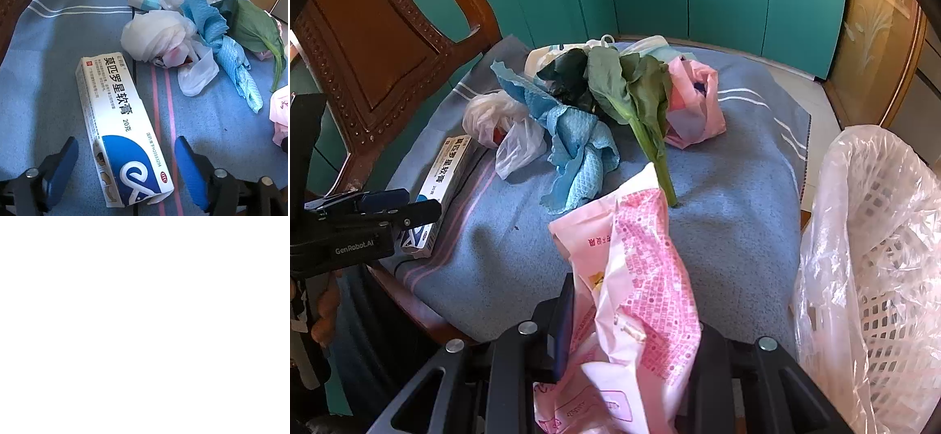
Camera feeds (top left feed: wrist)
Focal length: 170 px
* **the ointment box at 121,131 physical width:** 54 millimetres
